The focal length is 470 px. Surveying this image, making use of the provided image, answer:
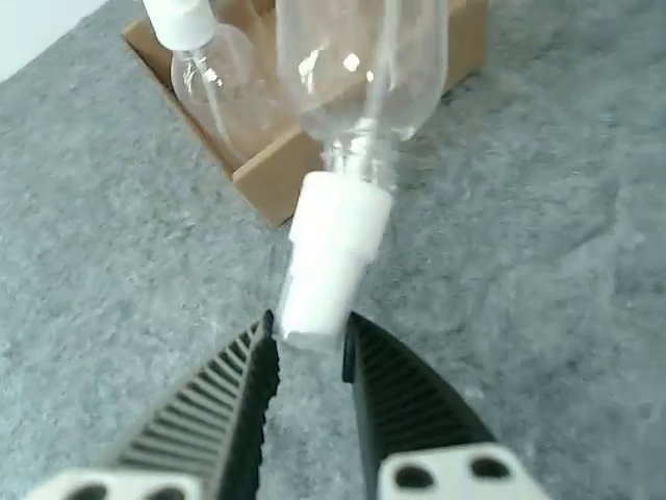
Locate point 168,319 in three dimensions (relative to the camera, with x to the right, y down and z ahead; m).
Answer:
(-0.096, 0.035, 0.273)

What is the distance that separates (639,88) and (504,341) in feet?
0.48

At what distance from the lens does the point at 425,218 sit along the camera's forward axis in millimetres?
246

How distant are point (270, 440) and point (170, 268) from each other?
12.4 centimetres

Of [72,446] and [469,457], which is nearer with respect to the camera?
[469,457]

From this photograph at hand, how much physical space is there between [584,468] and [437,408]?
137mm

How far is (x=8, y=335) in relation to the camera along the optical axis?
0.988ft

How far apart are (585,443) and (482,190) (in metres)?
0.12

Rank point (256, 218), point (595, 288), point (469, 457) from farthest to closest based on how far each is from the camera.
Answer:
1. point (256, 218)
2. point (595, 288)
3. point (469, 457)

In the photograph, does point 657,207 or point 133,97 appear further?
point 133,97

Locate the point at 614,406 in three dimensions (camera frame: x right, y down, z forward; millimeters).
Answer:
(117, 61, 195)

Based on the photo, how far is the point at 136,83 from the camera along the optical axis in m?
0.36

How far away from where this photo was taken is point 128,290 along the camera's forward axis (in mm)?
289

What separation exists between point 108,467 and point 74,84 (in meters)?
0.39

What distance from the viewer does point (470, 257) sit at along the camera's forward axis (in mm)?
233

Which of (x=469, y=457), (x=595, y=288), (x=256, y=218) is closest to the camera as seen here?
(x=469, y=457)

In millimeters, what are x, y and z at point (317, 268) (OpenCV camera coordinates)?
(-4, 2, 122)

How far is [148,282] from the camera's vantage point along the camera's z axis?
288 mm

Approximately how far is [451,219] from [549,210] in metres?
0.05

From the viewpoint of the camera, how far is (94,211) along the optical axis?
322mm

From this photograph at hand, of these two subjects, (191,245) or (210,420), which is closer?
(210,420)

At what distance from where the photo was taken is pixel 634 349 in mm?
200

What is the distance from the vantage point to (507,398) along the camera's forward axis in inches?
8.13
